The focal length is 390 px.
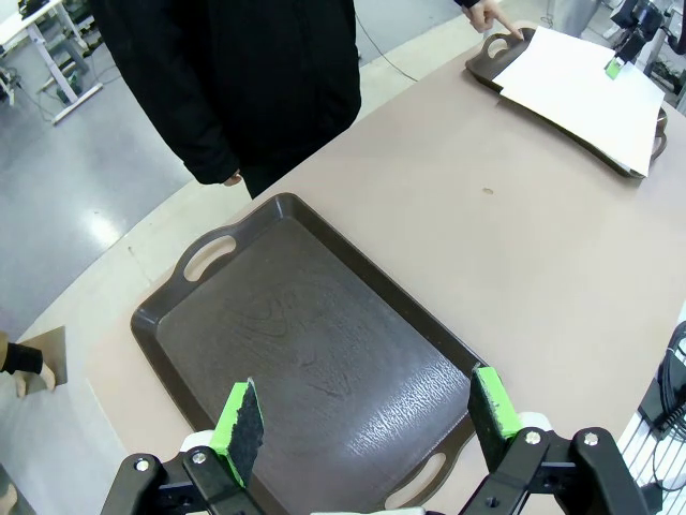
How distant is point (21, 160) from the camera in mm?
2165

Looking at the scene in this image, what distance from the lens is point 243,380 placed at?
17.28 inches

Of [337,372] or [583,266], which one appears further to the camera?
[583,266]

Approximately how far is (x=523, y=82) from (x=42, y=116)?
3.493 metres

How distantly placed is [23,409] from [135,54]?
1841 millimetres

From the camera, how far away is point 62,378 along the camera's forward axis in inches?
54.08

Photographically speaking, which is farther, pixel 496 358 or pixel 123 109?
pixel 123 109

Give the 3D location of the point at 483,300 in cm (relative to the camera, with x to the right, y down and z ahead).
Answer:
(17.7, 4.7, 46.1)

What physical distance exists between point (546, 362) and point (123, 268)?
1.725 metres

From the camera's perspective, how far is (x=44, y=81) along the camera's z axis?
270.1 centimetres

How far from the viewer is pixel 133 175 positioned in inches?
74.35

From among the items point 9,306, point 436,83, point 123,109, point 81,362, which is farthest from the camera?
point 123,109

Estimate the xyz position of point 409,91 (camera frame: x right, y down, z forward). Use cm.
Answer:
(12.2, -30.8, 64.5)

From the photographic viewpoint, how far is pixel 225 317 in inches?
18.84

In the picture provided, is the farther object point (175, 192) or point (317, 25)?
point (175, 192)

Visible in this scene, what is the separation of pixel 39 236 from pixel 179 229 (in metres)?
1.059

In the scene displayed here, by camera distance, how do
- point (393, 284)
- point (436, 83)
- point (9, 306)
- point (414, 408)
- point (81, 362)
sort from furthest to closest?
1. point (9, 306)
2. point (81, 362)
3. point (436, 83)
4. point (393, 284)
5. point (414, 408)

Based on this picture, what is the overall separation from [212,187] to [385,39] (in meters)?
1.478

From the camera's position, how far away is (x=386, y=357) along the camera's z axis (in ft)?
1.433

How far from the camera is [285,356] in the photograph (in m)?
0.448

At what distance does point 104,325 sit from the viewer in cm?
147.1

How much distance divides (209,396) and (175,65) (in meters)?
0.442

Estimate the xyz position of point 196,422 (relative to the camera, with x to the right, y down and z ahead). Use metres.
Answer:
(-0.169, 0.184, 0.402)
